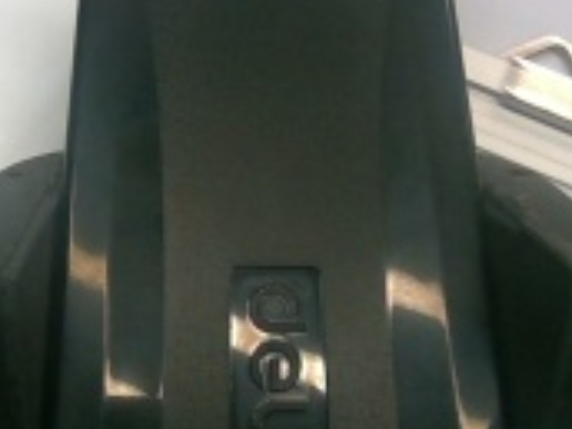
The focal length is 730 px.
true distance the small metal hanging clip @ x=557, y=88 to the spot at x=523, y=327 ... 2.6 inches
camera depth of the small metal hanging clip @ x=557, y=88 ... 5.1 inches
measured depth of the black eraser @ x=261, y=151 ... 3.1 inches
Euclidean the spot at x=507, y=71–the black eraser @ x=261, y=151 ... 2.6 inches
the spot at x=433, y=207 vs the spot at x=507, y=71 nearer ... the spot at x=433, y=207
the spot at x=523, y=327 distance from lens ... 3.0 inches
